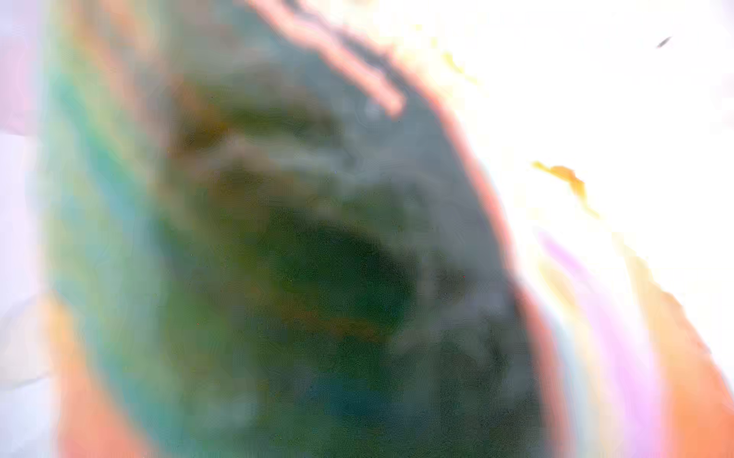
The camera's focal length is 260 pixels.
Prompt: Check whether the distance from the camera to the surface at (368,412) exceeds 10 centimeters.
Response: no

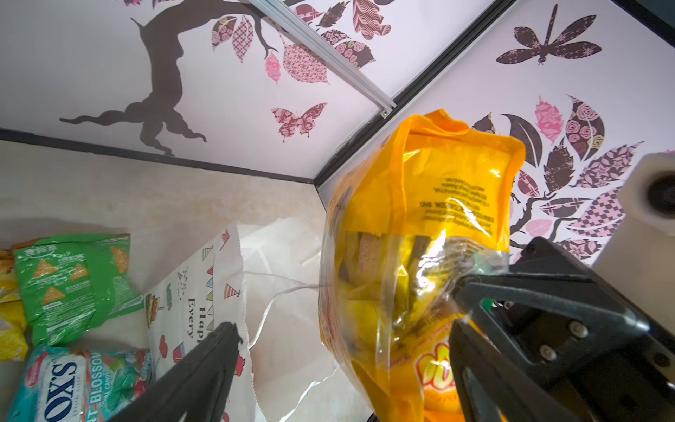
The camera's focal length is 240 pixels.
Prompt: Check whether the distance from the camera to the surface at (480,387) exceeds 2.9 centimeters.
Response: yes

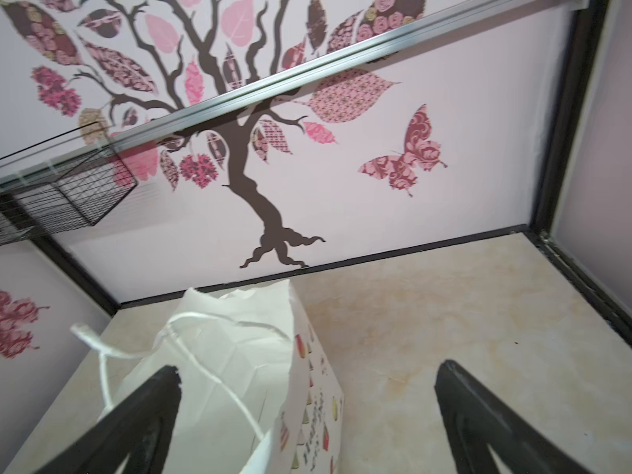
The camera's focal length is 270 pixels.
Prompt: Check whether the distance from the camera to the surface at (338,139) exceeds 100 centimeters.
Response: no

